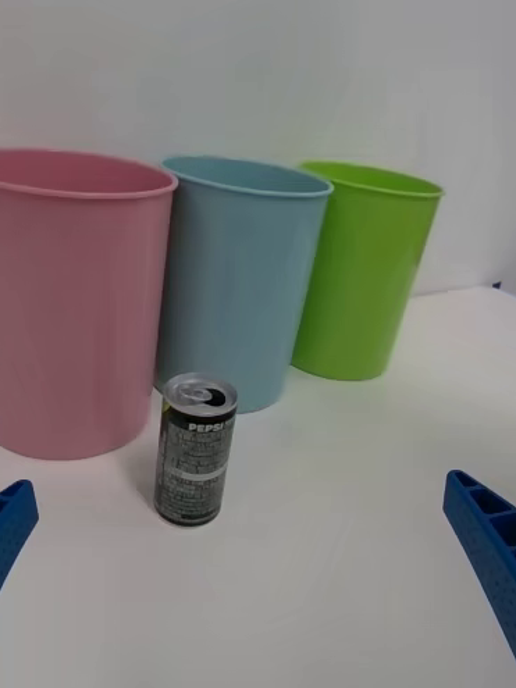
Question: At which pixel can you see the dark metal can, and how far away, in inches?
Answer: <196, 449>, 14.6 inches

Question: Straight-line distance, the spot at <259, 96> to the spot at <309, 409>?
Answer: About 13.4 inches

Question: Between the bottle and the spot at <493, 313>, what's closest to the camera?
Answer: I don't see any bottle in this image.

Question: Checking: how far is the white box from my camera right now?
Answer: I can't answer that: there isn't a white box in the photo.

